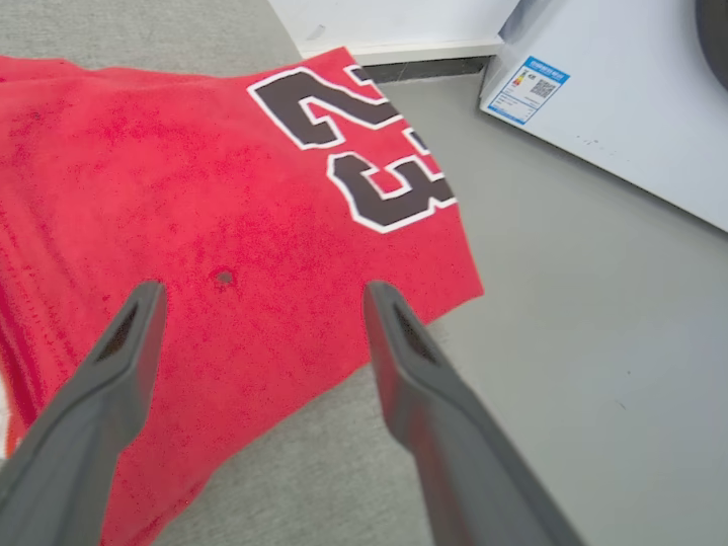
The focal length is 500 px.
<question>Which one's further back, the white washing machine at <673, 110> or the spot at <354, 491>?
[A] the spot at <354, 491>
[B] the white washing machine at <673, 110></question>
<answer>[B]</answer>
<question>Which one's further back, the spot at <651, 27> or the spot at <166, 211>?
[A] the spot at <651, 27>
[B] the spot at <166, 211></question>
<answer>[A]</answer>
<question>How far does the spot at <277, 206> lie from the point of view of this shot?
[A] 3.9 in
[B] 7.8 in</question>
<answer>[B]</answer>
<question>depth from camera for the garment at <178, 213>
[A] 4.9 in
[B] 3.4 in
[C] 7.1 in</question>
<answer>[C]</answer>
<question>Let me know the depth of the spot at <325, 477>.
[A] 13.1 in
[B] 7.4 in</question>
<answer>[B]</answer>
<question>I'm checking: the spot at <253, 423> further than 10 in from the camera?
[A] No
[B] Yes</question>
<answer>[A]</answer>
